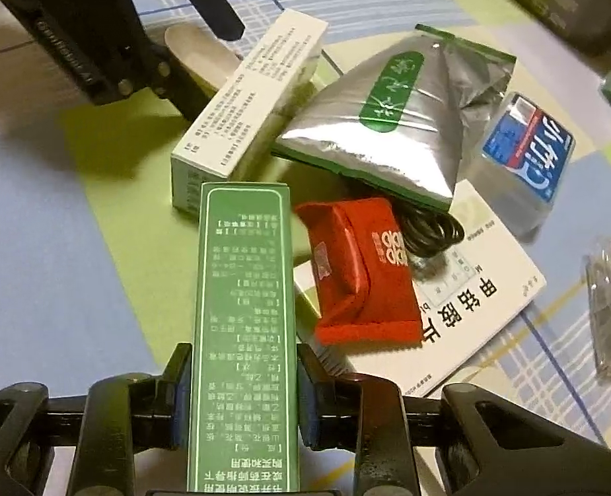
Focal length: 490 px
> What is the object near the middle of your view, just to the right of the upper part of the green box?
It is a small red pouch with pale markings on it.
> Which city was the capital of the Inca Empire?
Cusco, in present-day Peru, was the capital of the Inca Empire.
> Please compare the rectangular green carton located at (244, 310) and pixel (351, 141) and say which is nearer to the camera.
The rectangular green carton located at (244, 310) is the nearer one.
> Measure pixel (258, 57) to the rectangular green carton located at (244, 310), straight line. Roughly is fine.
Just about 15 centimeters.
> Could you check which is nearer to the camera, pixel (258, 57) or pixel (313, 230)?
Closer: pixel (313, 230)
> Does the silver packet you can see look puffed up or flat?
Puffed up
> pixel (555, 117) vs pixel (166, 319), which is further away
I'd go with pixel (555, 117).
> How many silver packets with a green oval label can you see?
Just one
